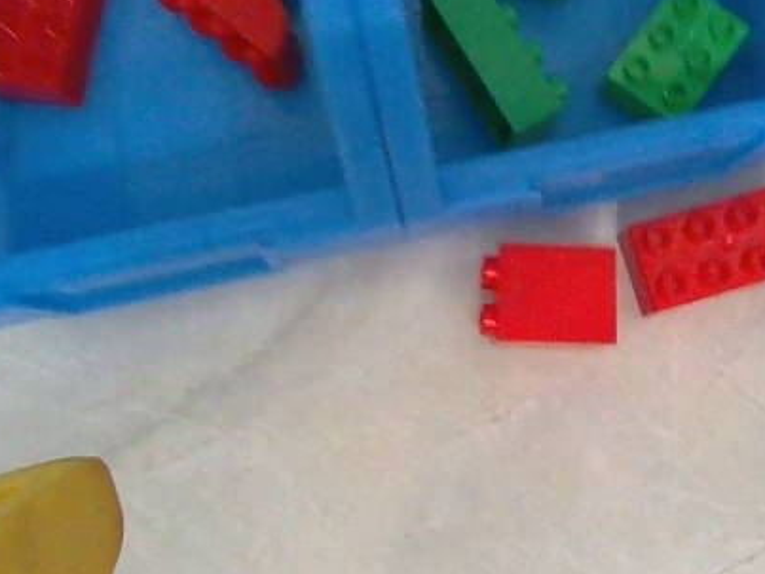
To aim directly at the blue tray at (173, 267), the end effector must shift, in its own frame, down.
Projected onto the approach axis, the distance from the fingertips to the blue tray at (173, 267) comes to 12.2 centimetres.
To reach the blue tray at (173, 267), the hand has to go left.
